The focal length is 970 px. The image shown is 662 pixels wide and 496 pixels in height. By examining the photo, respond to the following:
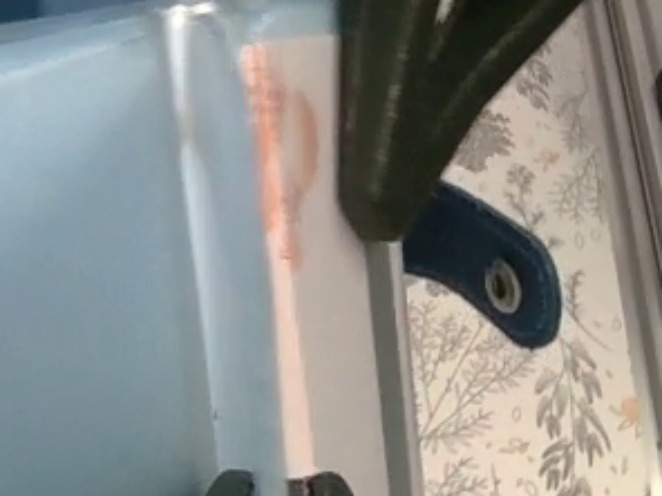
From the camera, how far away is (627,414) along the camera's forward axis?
1.693 feet

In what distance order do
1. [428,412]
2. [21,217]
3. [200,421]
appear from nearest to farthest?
[21,217] < [200,421] < [428,412]

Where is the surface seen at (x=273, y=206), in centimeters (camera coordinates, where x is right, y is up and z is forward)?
(-0.6, 0.5, 10.5)

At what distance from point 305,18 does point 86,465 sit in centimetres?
5.8

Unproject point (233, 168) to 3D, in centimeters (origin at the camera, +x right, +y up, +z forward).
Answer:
(-1.0, 0.8, 10.1)

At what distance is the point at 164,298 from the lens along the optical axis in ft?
0.32

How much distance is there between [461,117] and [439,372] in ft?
1.25

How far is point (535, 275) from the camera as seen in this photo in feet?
0.56

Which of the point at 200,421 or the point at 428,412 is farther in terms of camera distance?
the point at 428,412

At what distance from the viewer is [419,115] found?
5.18 inches

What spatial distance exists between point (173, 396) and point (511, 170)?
522mm

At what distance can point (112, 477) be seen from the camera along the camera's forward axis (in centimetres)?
9.0

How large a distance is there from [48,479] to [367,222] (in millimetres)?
56

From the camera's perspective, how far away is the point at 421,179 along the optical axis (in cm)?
13.6

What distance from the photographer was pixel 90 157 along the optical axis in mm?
88

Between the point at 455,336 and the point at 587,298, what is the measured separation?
0.270 feet

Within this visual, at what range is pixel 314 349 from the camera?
4.37 inches

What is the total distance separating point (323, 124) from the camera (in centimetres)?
12.0

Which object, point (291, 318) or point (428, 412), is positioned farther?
point (428, 412)

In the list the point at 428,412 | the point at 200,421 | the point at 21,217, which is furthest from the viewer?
the point at 428,412

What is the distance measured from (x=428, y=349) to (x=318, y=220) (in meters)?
0.41

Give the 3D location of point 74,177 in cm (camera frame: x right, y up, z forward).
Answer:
(-2.3, 0.6, 8.6)
